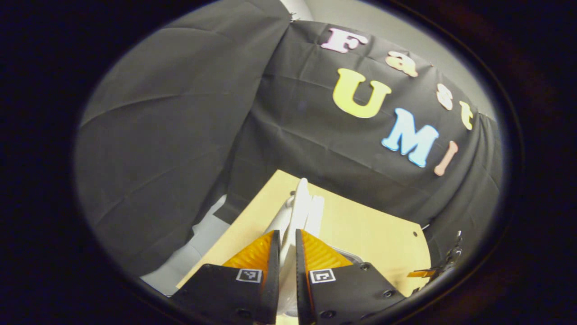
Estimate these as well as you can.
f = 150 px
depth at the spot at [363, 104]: 0.78 meters.
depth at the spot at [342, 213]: 0.68 meters.
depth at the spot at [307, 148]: 1.00 meters.
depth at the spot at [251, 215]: 0.51 meters.
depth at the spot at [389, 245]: 0.50 meters.
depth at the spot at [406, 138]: 0.74 meters.
